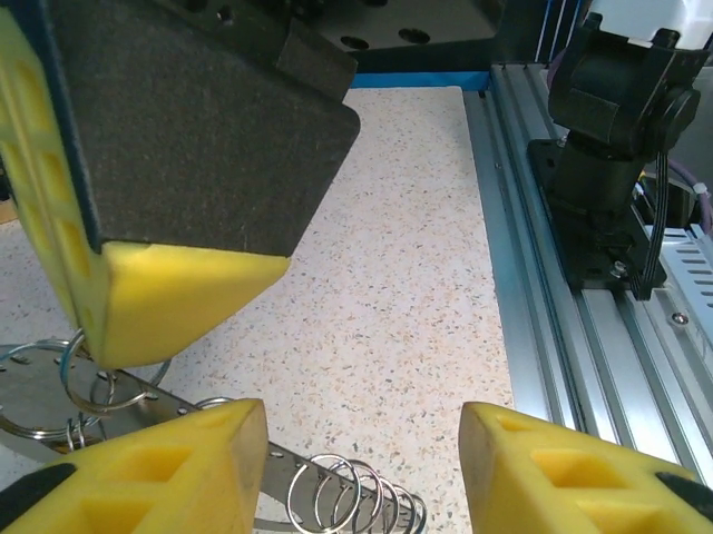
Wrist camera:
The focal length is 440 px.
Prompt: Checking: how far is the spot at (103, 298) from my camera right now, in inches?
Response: 2.7 inches

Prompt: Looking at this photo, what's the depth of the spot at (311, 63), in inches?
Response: 3.3 inches

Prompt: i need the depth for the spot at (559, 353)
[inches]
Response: 11.6 inches

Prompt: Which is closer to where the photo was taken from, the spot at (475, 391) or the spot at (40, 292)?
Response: the spot at (475, 391)

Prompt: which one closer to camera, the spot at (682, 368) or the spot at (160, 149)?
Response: the spot at (160, 149)

